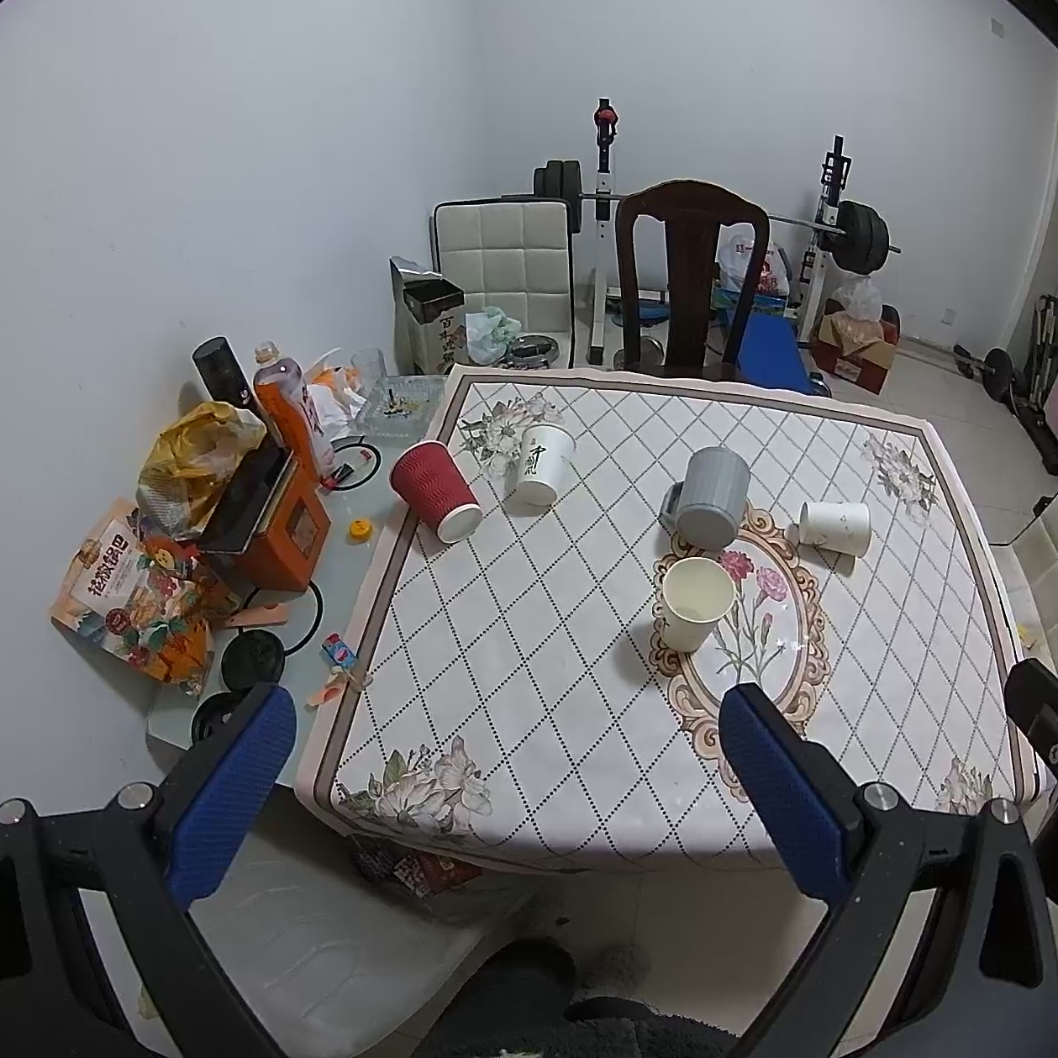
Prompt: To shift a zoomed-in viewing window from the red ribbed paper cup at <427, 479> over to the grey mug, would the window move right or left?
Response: Right.

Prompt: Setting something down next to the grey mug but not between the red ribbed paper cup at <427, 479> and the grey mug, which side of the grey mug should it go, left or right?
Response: Right.

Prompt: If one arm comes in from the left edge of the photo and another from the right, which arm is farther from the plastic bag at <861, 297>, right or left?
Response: Left.

